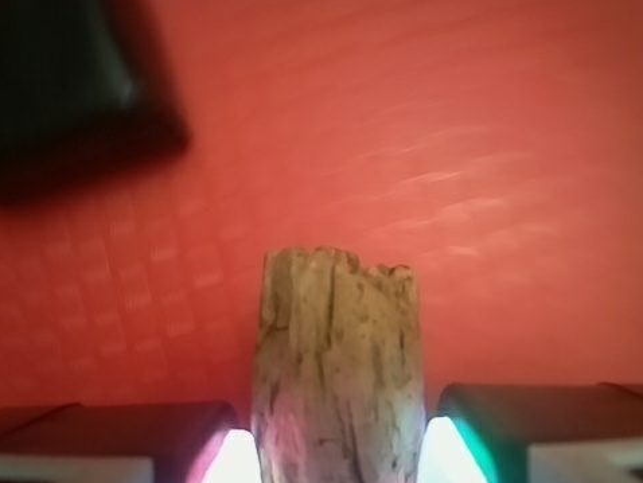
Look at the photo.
What depth would a depth sensor at the camera report for point (x=11, y=242) in centimeters?
9.5 cm from the camera.
What is the distance between the camera and the black cube @ (x=47, y=69) in centimeters?
Close to 8.1 cm.
please estimate depth for point (x=572, y=191)
Measure in centimeters.
Estimated at 8.9 cm.
Estimate the camera's range to point (x=417, y=248). Measure in centimeters.
It's roughly 8.9 cm from the lens.
Please compute the straight-line distance between point (x=148, y=96) and the black cube @ (x=47, y=69). Measure in centimeters.
About 2.0 cm, straight-line.
What depth would a depth sensor at the camera report for point (x=148, y=96) in centimeters?
8.2 cm, roughly.
Camera-to-point (x=436, y=159) range in centimeters?
Around 9.1 cm.
Distance between point (x=436, y=159) and point (x=447, y=323) please
Measure in centimeters.
Somewhere around 3.3 cm.
